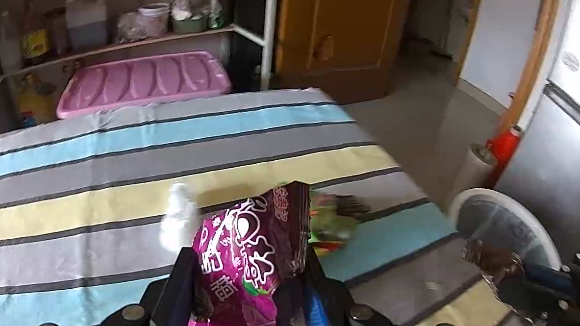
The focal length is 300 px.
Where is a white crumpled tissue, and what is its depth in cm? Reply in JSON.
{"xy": [179, 215], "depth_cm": 22.1}
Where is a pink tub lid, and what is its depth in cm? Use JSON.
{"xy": [147, 80], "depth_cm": 89.2}
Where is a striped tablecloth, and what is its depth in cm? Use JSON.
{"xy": [54, 232], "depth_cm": 22.5}
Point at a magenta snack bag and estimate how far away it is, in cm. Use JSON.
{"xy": [250, 252], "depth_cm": 9.7}
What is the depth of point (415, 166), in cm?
117.4
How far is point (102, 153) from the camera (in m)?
0.31
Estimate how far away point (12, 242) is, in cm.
21.0
